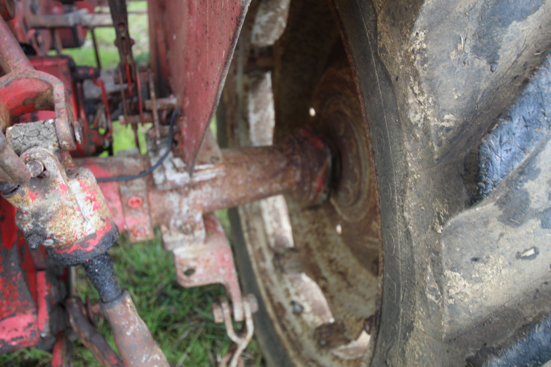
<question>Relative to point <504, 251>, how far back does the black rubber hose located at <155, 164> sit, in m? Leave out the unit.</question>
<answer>0.355</answer>
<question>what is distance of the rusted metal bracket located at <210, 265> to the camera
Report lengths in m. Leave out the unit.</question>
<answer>1.222</answer>
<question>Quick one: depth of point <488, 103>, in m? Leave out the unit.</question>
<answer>0.744</answer>
